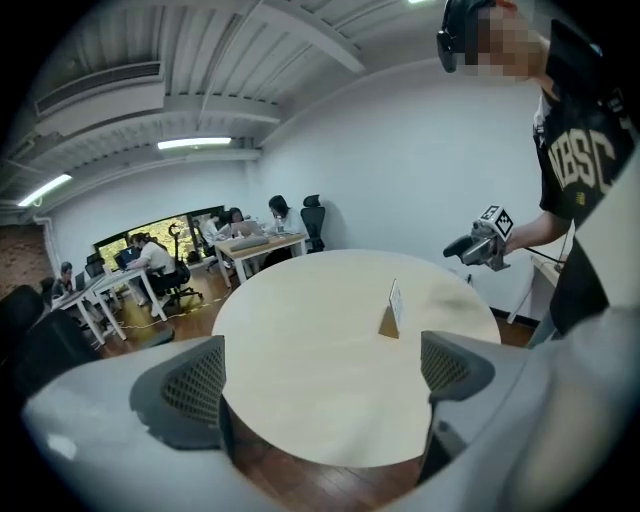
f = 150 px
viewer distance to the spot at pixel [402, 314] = 15.1 in
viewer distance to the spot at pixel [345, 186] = 72.9 in
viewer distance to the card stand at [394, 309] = 12.3 in
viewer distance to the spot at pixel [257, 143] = 105.8 in
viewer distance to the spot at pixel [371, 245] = 74.0 in
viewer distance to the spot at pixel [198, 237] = 122.8 in
